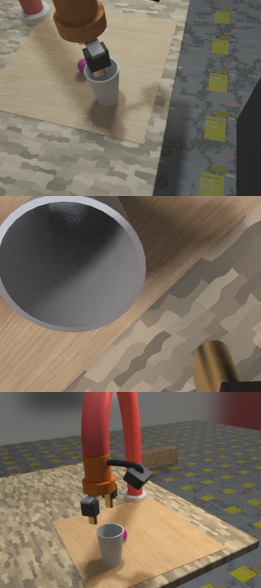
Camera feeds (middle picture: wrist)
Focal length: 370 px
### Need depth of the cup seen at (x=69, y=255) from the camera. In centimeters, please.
22.7 centimeters

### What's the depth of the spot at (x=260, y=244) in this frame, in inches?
10.5 inches

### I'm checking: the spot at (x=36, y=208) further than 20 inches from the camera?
Nope

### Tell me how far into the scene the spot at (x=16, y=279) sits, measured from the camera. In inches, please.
6.9 inches

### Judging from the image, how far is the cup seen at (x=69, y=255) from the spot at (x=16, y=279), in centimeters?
5.7 centimeters

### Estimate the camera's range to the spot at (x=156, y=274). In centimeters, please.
27.1 centimeters

